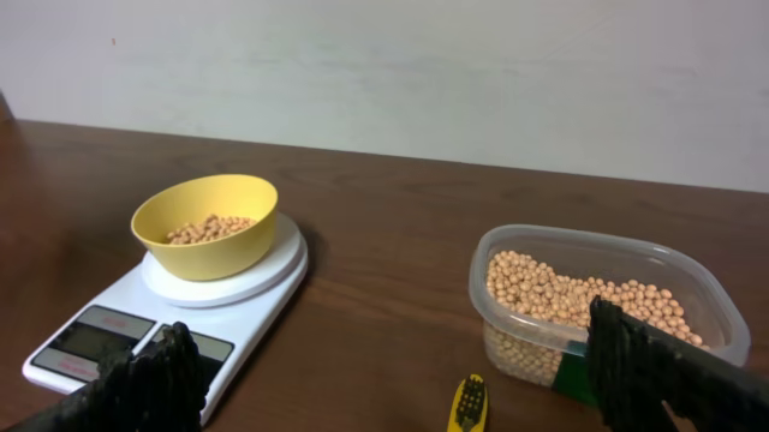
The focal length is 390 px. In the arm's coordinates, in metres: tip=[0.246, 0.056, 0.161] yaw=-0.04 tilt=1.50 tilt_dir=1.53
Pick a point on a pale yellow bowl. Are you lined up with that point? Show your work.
Pale yellow bowl: pixel (212, 250)
Spot straight below the gripper: below the image
Gap right in the image ≈ -0.128 m
Gap up in the image ≈ 0.178 m
Image right, in the arm's axes = (cos(yaw), sin(yaw)) = (cos(-0.04), sin(-0.04)) = (0.999, -0.040)
Image up, in the arm's axes = (-sin(yaw), cos(yaw)) = (0.040, 0.999)
Move = gap right · image right + gap up · image up = -0.128 · (0.999, -0.040) + 0.178 · (0.040, 0.999) = (-0.121, 0.183) m
Goal = tip + move = (0.246, 0.056) + (-0.121, 0.183) = (0.125, 0.239) m
Distance to move = √((-0.121)² + 0.183²) = 0.219 m
Lined up (within 0.02 m)? 0.219 ≥ 0.02, so no
